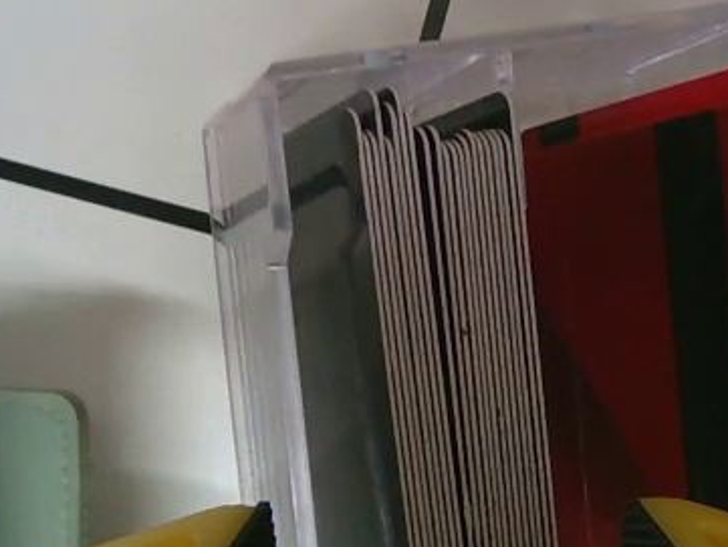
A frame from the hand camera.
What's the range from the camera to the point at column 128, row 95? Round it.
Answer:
Looks like 16 cm.
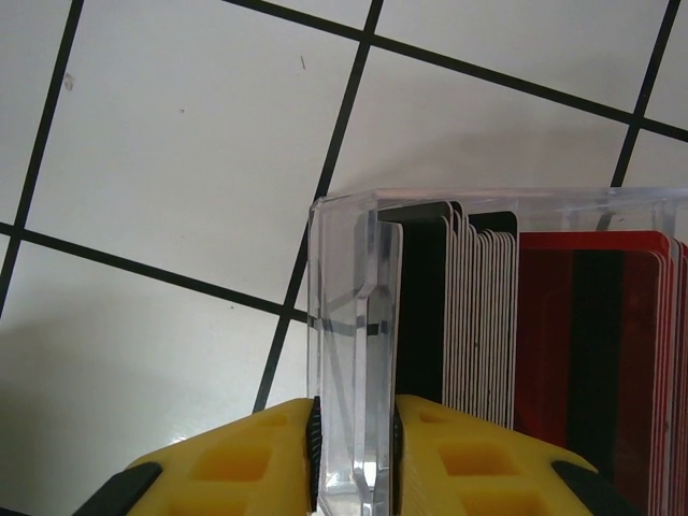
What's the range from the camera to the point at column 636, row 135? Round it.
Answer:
Looks like 15 cm.
